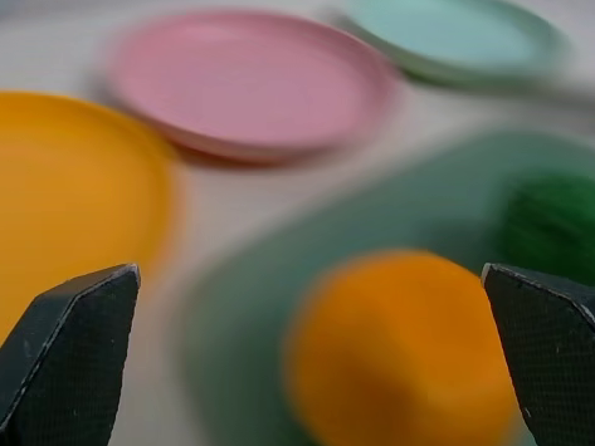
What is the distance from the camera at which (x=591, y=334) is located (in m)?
0.07

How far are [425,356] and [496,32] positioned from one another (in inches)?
16.76

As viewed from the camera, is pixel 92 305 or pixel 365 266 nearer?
pixel 92 305

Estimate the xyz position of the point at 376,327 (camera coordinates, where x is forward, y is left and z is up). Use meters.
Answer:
(0.138, -0.022, -0.029)

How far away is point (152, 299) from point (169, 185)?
66 mm

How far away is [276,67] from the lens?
37.1cm

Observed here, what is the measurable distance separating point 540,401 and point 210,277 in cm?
15.3

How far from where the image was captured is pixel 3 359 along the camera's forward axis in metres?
0.06

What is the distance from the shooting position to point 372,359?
13.3 cm

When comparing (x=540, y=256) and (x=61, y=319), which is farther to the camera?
(x=540, y=256)

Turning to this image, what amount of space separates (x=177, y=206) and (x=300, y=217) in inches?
2.38

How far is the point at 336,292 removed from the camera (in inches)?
5.79

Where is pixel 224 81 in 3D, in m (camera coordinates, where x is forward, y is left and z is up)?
(0.345, 0.051, 0.099)

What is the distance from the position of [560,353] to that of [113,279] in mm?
75

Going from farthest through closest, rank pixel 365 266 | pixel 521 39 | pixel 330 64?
pixel 521 39, pixel 330 64, pixel 365 266

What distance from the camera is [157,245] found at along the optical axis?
0.710 feet

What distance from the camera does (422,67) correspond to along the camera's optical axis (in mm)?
395

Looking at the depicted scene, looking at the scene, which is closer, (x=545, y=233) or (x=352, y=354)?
(x=352, y=354)

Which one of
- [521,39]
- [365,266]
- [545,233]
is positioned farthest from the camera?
[521,39]

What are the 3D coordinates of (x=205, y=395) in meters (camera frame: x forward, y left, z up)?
(0.175, 0.033, -0.062)

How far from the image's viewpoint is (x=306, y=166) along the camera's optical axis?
289 mm

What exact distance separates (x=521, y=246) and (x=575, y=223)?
24 mm

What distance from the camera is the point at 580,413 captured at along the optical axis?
0.07 meters
